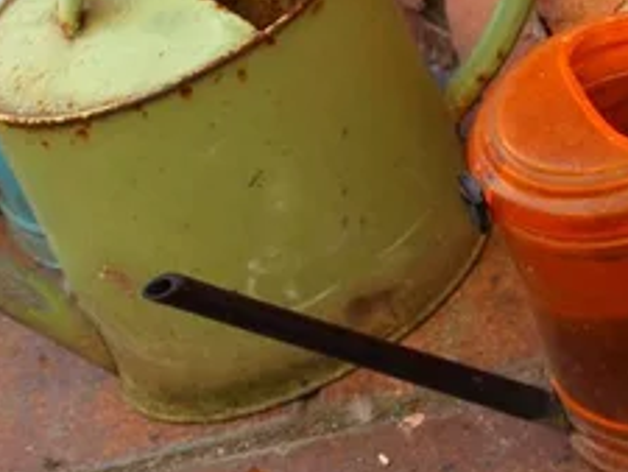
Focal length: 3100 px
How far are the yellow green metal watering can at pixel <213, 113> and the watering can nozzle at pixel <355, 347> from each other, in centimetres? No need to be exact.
About 14 centimetres.

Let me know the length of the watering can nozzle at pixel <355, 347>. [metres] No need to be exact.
About 0.20 metres.

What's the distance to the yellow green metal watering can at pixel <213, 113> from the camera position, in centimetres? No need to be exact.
Looks like 152 centimetres.

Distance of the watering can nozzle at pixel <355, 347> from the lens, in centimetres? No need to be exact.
I'd say 144 centimetres.

